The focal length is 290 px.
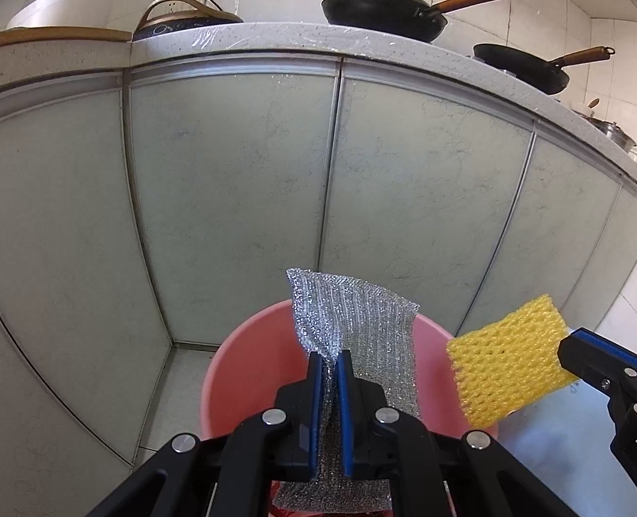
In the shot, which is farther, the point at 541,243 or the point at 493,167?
the point at 541,243

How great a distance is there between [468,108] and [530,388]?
0.48 meters

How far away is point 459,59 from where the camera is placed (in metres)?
0.36

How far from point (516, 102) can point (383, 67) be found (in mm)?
264

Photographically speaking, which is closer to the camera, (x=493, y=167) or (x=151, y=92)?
(x=151, y=92)

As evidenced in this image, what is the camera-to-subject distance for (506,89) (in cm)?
38.2

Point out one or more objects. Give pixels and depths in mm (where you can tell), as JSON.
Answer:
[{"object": "net", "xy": [508, 353]}, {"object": "pink bucket", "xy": [247, 369], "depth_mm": 241}, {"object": "silver mesh scrub cloth", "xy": [371, 339]}]

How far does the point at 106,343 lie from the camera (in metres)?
0.41

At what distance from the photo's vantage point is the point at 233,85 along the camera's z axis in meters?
0.41

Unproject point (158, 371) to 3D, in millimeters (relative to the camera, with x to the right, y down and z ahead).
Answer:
(-409, 273, 620)

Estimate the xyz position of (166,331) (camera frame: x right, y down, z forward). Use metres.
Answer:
(-0.402, 0.182, 0.682)

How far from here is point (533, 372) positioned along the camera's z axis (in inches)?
4.71

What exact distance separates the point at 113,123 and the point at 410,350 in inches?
21.67

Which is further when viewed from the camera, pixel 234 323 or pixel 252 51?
pixel 234 323

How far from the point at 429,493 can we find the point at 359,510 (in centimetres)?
7.3

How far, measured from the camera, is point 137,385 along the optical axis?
51.0 cm

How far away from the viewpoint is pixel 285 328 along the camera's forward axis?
27.1 cm

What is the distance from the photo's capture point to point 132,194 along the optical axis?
48.8 centimetres
